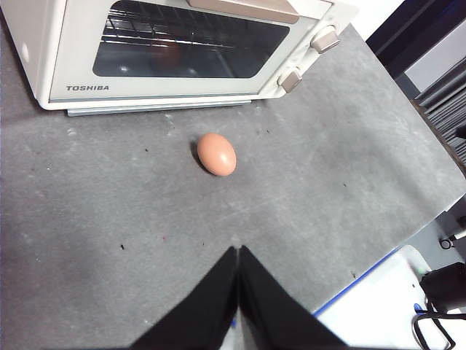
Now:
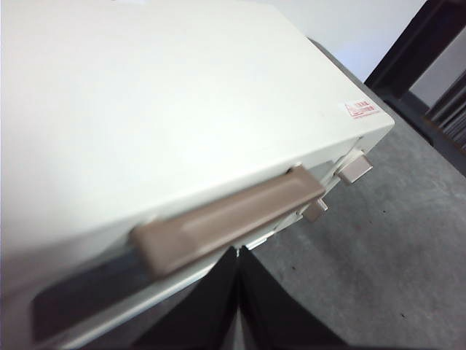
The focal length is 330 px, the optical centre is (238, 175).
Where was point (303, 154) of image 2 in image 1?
out of view
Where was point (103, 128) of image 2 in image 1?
out of view
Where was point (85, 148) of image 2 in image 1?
out of view
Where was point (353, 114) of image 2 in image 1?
out of view
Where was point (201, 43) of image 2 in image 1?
out of view
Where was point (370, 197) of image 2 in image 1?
[339, 110]
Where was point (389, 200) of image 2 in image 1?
[355, 117]
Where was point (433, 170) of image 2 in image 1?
[399, 110]
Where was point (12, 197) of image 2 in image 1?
out of view
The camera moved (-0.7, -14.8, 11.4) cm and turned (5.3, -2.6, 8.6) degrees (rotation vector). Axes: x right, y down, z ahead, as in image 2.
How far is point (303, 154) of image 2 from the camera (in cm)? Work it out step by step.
Match in image 1: out of view, so can't triangulate
Depth by eye ≈ 23.2 cm
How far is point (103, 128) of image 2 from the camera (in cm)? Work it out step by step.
Match in image 1: out of view, so can't triangulate
Depth by eye ≈ 16.9 cm
